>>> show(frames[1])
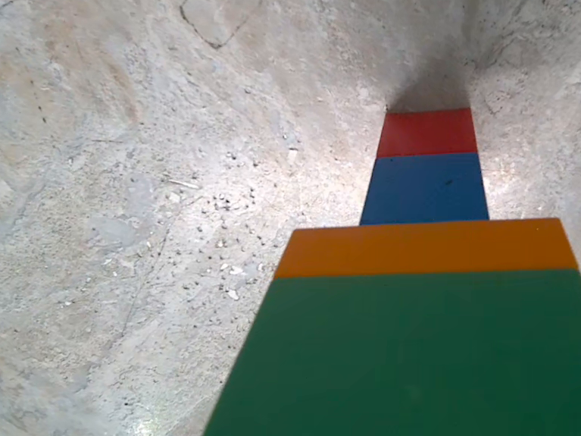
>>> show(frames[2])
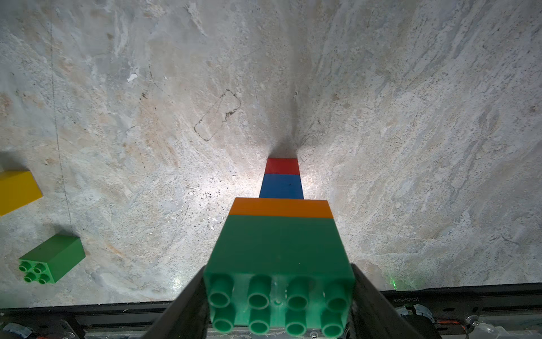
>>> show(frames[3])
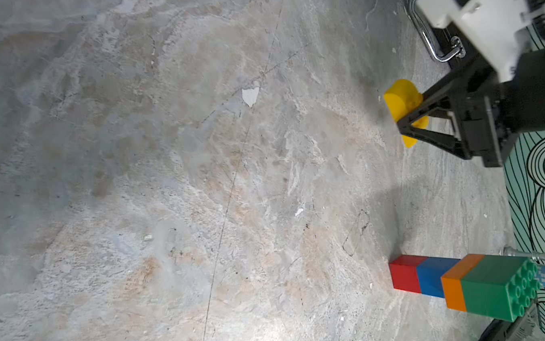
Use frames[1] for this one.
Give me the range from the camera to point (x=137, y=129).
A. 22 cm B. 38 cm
A
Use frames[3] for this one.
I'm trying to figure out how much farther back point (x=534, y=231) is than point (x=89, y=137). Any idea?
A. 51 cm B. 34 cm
B
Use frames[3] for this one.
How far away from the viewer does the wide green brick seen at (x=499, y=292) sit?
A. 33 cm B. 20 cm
B
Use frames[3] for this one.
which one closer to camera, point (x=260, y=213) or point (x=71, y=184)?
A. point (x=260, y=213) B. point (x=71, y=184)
B
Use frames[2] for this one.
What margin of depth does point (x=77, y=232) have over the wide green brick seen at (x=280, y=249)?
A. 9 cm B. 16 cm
B
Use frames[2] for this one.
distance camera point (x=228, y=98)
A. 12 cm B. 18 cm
B
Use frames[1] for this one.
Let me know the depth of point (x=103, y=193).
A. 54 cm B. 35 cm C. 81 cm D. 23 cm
D
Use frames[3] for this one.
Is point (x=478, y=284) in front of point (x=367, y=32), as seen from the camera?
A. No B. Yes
B
